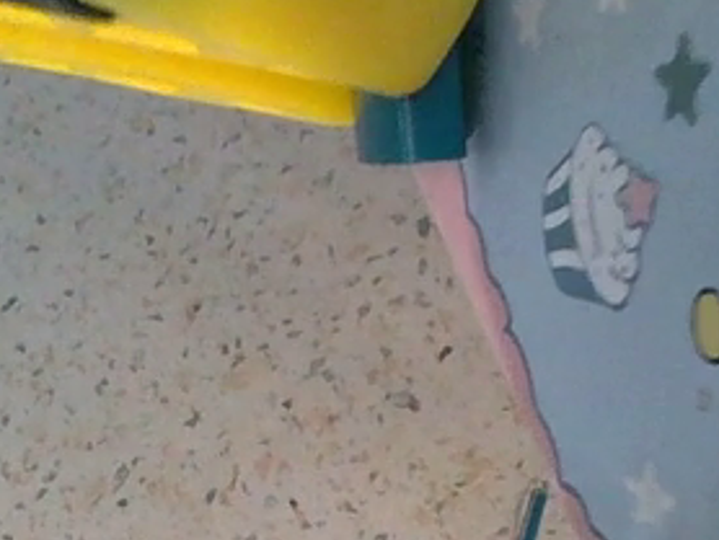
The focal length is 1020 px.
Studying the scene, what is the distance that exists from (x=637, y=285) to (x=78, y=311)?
16.4 centimetres

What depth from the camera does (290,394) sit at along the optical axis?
0.660 ft

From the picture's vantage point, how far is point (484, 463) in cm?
18.1

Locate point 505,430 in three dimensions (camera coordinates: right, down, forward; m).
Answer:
(0.027, 0.029, 0.183)

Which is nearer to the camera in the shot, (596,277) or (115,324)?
(596,277)

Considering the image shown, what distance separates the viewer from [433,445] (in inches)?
7.32

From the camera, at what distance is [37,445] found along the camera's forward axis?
215mm

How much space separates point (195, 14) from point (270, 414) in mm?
128

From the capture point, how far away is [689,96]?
82 mm

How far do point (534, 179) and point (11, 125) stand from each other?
194 mm

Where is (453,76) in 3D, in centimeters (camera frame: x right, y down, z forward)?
(1.0, -2.0, 10.8)

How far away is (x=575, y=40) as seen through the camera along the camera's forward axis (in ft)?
0.31

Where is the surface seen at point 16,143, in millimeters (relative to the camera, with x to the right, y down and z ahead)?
(-83, -30, 261)

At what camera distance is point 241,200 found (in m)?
0.23

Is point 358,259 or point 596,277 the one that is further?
point 358,259

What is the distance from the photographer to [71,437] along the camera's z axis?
21.3 cm

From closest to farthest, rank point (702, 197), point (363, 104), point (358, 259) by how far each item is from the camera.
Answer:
point (702, 197) → point (363, 104) → point (358, 259)

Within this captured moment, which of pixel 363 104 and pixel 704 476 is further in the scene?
pixel 363 104

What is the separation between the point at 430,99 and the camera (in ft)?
0.35

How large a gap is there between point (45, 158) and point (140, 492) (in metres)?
0.09

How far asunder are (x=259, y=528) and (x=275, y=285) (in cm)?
5.2

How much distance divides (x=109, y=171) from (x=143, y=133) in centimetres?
1.2

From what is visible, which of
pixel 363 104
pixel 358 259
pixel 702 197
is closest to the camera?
pixel 702 197
